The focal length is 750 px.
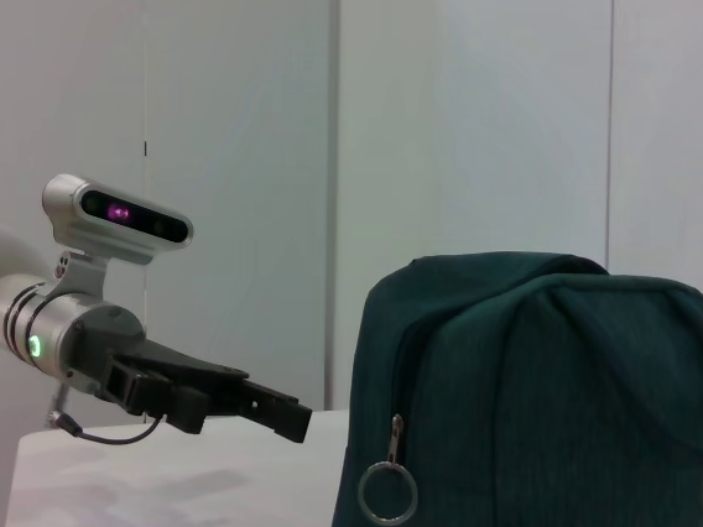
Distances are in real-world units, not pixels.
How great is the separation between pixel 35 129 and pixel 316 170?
21.28 inches

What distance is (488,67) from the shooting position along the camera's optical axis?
99.8 cm

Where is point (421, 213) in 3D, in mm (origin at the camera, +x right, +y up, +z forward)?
(111, 79, 1182)

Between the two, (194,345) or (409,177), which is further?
(194,345)

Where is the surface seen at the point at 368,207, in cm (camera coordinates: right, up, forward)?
(3.1, 10.5, 139.1)

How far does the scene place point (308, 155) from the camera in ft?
5.099

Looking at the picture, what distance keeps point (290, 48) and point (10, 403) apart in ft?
2.927

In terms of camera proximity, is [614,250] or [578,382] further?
[614,250]

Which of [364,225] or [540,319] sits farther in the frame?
[364,225]

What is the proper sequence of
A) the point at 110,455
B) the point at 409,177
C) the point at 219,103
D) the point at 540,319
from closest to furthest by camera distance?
the point at 540,319 < the point at 110,455 < the point at 409,177 < the point at 219,103

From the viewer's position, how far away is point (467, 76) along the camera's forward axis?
104.9cm

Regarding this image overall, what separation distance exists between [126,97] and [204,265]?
35.9 centimetres

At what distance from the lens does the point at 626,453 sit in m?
0.386

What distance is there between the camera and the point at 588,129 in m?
0.819

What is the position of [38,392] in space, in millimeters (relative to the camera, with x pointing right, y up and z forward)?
(-610, -253, 1486)

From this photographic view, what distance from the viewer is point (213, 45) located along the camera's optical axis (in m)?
1.494

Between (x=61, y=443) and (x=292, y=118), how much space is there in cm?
96.3

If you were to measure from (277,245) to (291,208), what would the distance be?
82 mm

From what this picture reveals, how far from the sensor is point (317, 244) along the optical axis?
156.9 centimetres

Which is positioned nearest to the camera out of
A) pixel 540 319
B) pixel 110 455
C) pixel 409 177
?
pixel 540 319

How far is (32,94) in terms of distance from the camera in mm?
1423

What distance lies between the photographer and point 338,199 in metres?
1.538

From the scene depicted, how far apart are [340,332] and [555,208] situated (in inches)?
29.16
